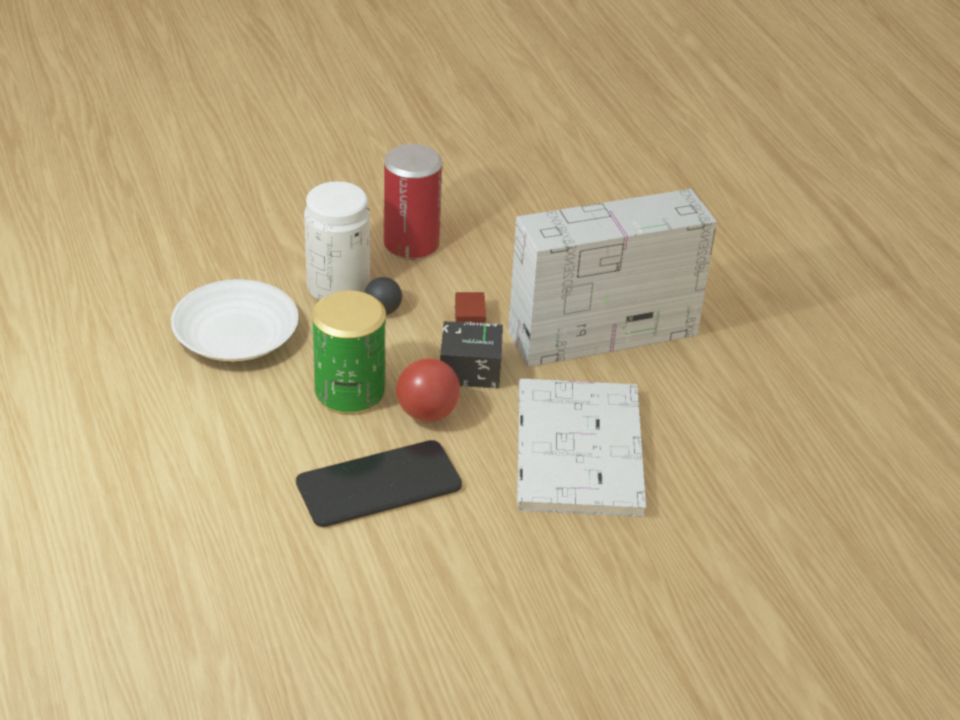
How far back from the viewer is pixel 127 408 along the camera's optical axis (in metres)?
1.651

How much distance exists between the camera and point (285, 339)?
5.591 feet

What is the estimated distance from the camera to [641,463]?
5.257ft

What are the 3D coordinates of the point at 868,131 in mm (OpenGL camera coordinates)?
(516, 304, -2126)

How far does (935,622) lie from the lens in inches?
58.16

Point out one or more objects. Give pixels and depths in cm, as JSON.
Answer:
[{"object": "ball", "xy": [385, 293], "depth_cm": 175.6}, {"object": "box", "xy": [609, 276], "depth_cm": 168.1}]

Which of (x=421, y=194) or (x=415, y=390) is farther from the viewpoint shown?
(x=421, y=194)

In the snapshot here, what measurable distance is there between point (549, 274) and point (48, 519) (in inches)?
21.82

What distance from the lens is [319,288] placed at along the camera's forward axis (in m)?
1.781

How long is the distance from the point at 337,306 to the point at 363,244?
156mm

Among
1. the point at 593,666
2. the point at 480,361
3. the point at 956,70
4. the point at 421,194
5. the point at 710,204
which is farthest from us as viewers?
the point at 956,70

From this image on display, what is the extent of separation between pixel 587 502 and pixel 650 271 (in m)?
0.281

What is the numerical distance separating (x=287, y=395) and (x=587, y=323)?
328 millimetres

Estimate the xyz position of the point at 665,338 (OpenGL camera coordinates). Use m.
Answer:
(0.205, 0.024, -1.768)

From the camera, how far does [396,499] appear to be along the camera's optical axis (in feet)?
5.105

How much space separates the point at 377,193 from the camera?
196.6cm

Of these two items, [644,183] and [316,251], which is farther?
[644,183]

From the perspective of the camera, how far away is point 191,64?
85.88 inches
